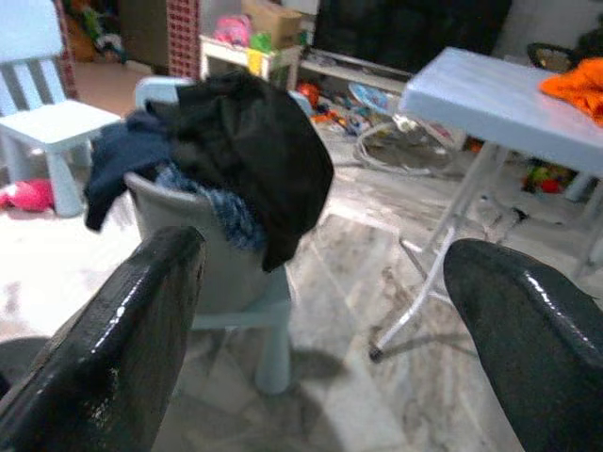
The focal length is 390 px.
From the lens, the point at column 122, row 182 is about 22.9 inches away.
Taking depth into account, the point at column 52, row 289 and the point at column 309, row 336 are 29.7 inches apart.
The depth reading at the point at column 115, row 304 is 2.5 inches.
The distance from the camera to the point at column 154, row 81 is 31.0 inches.
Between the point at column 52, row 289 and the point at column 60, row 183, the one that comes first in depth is the point at column 52, row 289.
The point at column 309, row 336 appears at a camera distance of 43.7 inches.
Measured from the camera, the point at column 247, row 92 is 23.9 inches away.
